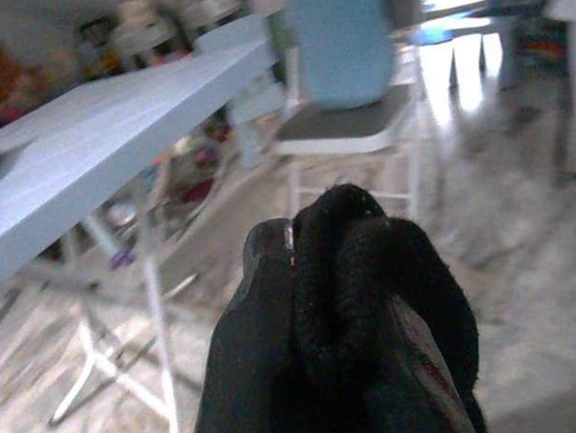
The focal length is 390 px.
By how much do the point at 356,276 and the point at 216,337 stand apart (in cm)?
2.6

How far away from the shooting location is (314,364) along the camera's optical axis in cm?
5.9

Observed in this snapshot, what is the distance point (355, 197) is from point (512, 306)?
0.981 meters

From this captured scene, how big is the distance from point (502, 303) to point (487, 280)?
0.235ft

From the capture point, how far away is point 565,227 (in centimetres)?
101.1

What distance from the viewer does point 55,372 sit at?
1185 mm

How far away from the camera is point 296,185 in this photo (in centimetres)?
125.6

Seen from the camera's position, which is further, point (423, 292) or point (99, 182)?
point (99, 182)

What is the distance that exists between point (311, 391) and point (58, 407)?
1.320m

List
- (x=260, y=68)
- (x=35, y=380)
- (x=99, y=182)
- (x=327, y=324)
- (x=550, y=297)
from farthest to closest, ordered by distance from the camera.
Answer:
(x=35, y=380)
(x=550, y=297)
(x=260, y=68)
(x=99, y=182)
(x=327, y=324)

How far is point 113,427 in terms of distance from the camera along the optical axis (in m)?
0.978

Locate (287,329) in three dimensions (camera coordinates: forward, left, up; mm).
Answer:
(62, 0, -18)

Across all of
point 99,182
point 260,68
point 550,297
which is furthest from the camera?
point 550,297

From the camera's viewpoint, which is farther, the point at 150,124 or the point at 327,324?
the point at 150,124

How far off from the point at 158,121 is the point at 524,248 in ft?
3.124

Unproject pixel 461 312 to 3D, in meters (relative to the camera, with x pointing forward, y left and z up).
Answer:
(0.089, -0.040, -0.022)

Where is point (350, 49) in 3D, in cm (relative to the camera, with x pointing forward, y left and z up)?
(100.5, -16.4, 43.8)

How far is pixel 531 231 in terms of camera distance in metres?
1.038

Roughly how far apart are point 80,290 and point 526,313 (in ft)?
3.209

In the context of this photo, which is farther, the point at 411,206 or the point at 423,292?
the point at 411,206

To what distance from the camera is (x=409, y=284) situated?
0.262 feet

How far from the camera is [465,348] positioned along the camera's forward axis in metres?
0.090

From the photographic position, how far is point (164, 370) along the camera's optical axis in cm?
79.0
